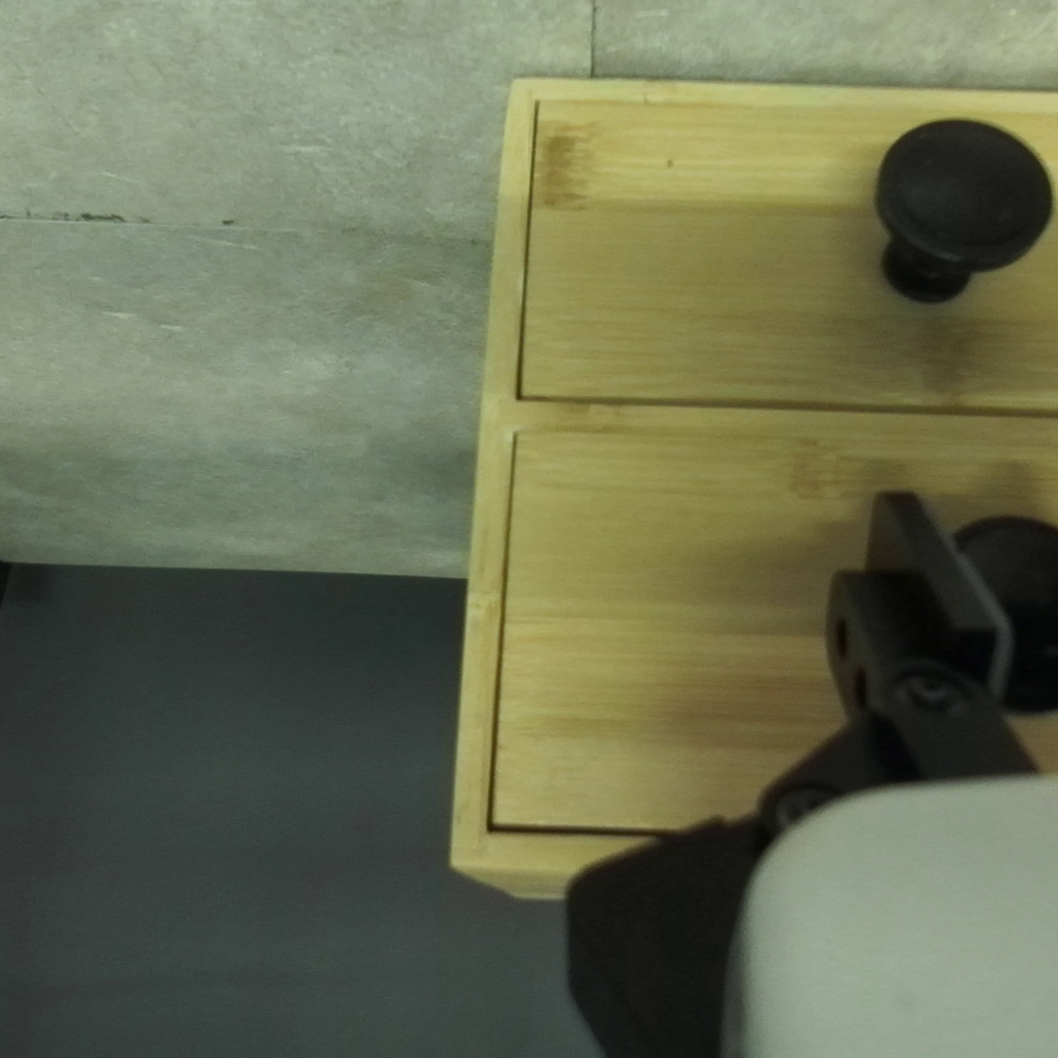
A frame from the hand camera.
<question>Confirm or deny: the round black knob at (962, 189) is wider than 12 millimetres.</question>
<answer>Yep</answer>
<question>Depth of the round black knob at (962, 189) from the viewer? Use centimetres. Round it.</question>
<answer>The distance from the camera to the round black knob at (962, 189) is 18 centimetres.</answer>
